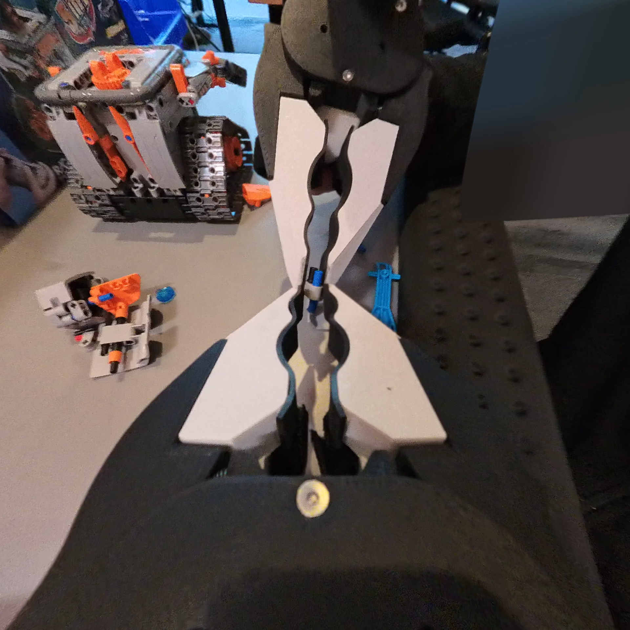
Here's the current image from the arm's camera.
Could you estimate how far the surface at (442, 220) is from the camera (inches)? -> 10.0 in
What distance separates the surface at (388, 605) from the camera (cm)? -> 3.8 cm
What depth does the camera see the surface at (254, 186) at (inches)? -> 11.6 in
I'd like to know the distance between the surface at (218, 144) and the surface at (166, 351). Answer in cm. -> 18.9 cm
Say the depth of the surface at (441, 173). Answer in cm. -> 28.1 cm
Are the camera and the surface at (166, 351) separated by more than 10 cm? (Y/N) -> Y
